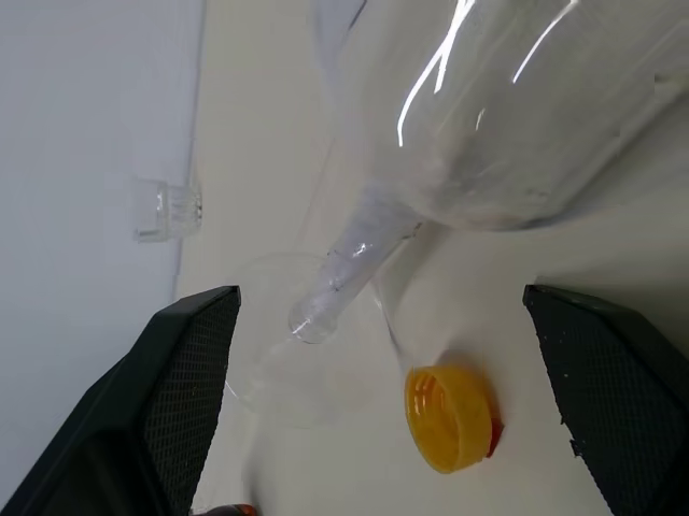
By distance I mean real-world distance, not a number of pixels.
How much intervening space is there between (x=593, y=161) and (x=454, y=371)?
0.064 metres

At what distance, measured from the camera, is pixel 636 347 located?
6.6 cm

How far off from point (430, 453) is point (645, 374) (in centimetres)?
6.9

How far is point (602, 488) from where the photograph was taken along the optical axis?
2.96 inches

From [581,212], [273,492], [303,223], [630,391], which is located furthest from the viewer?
[273,492]

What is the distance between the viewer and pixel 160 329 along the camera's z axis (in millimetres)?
70

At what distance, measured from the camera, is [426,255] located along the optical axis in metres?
0.146

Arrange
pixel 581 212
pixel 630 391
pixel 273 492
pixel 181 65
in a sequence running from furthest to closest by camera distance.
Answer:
1. pixel 181 65
2. pixel 273 492
3. pixel 581 212
4. pixel 630 391

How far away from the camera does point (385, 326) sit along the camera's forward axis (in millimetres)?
172

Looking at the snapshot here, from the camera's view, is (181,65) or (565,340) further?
(181,65)

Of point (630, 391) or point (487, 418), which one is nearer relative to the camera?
point (630, 391)

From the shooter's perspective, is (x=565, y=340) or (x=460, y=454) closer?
(x=565, y=340)

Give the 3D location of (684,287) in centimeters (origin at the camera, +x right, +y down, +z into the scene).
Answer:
(6.8, 0.6, 8.2)

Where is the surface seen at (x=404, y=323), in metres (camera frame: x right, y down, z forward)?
(0.025, 0.025, 0.162)

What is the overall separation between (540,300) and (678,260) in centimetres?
2.7

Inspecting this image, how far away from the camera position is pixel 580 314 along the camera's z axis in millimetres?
79

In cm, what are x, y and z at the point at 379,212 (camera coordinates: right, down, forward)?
(1.2, -1.4, 12.6)

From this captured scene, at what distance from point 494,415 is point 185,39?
1.843 feet

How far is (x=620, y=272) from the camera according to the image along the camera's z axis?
0.091 metres

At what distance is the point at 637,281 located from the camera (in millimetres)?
88

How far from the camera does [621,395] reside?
0.069 meters

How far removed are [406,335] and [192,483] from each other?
10.4 centimetres

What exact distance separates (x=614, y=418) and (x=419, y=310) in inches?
3.34
